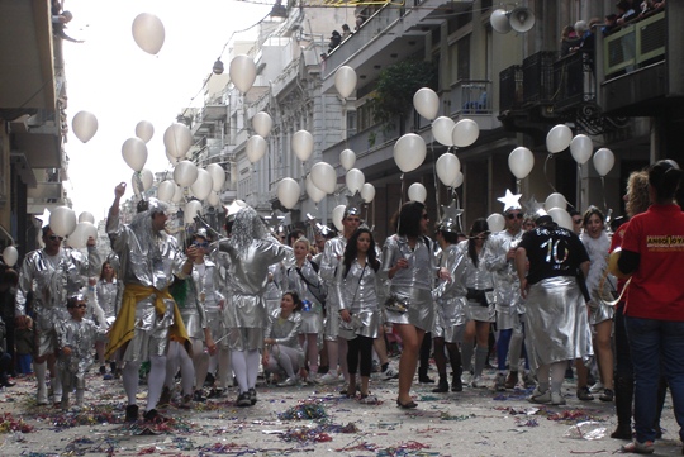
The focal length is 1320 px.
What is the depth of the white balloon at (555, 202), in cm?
1835.9
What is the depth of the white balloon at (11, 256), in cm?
2018.8
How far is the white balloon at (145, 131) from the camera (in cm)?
2028.1
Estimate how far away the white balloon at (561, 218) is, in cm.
1563.3
